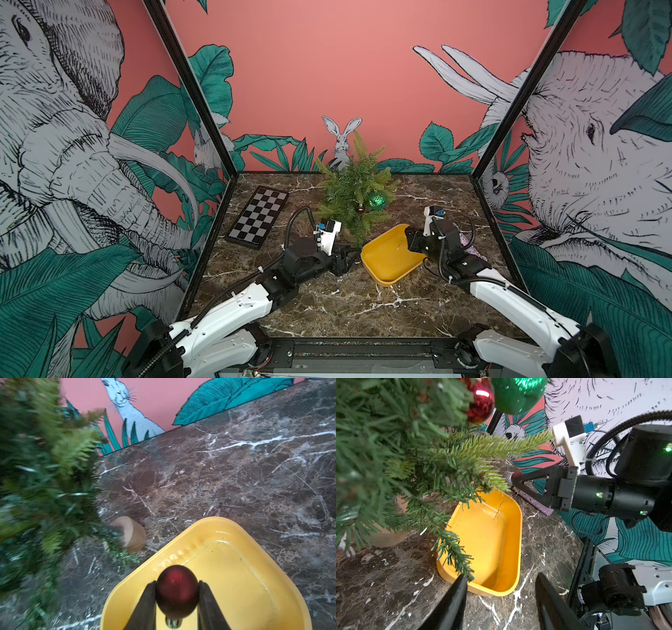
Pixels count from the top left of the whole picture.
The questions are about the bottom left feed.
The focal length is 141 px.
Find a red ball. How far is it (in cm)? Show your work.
Location: (176, 590)
Opposite edges: (157, 604), (198, 585)
Span in pixels = √((198 − 157)² + (604 − 585)²) = 45 px
Physical span ≈ 2.5 cm
Distance = focal length × physical span ÷ span in pixels = 141 × 2.5 ÷ 45 = 7.8 cm
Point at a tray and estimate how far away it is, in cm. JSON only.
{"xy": [259, 596], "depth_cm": 19.8}
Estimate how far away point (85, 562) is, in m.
0.365
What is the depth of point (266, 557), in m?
0.165
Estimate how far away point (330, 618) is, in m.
0.168
